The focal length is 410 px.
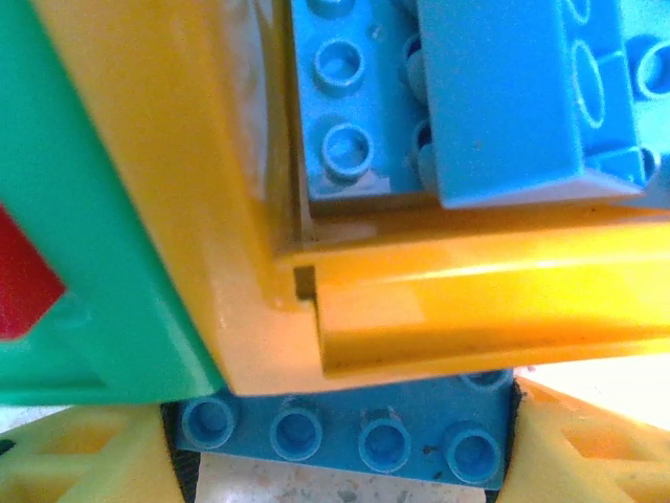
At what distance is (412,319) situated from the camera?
2.05 inches

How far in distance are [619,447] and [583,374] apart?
36 millimetres

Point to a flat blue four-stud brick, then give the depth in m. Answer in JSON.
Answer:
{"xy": [345, 428], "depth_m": 0.076}

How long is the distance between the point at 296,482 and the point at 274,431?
0.030 metres

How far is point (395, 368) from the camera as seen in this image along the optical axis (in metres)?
0.053

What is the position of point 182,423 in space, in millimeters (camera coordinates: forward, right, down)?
(73, -28, 31)

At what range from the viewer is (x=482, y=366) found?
0.055 meters

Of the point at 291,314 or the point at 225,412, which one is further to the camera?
the point at 225,412

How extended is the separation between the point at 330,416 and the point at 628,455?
0.048 m

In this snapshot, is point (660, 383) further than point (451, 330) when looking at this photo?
Yes

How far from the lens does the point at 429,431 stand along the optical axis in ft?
0.248

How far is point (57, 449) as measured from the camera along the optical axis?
6.2cm

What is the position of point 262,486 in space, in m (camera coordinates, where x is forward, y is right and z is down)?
(0.094, -0.017, 0.055)

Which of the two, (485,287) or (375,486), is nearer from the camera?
(485,287)

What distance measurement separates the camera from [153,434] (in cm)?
6.6

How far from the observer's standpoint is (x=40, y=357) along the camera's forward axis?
0.174 ft

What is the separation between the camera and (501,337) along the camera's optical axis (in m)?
0.054

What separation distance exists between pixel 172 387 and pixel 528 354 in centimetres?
4.9
